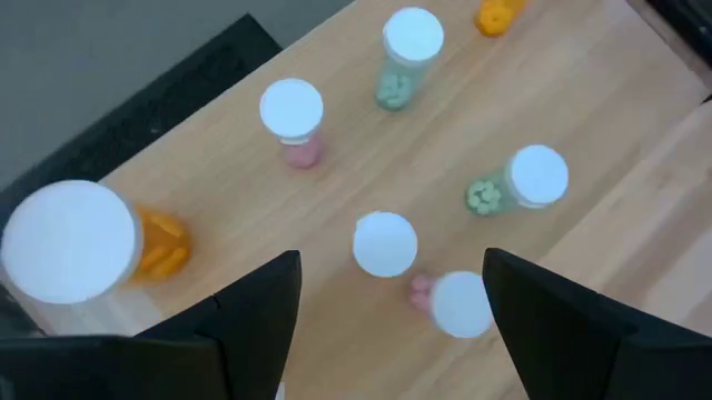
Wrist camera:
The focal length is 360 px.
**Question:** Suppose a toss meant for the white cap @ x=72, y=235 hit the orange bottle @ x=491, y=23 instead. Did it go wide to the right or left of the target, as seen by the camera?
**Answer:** right

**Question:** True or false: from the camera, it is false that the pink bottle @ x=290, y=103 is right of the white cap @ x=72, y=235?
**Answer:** false

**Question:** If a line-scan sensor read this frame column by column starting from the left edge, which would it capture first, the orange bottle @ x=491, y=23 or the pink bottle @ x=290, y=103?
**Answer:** the pink bottle

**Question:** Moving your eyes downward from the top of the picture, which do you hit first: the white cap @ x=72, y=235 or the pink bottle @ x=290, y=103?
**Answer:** the pink bottle

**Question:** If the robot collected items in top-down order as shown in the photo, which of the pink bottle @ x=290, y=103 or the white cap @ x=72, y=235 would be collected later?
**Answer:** the white cap

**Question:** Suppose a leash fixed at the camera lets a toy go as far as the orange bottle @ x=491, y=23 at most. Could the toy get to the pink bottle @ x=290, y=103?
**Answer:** yes

